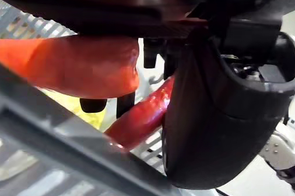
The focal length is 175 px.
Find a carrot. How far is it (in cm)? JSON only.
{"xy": [81, 64], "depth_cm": 8.6}
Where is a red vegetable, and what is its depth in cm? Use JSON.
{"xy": [140, 117], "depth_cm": 11.6}
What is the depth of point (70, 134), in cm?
7.3
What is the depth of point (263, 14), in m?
0.047
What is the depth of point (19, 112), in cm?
6.2
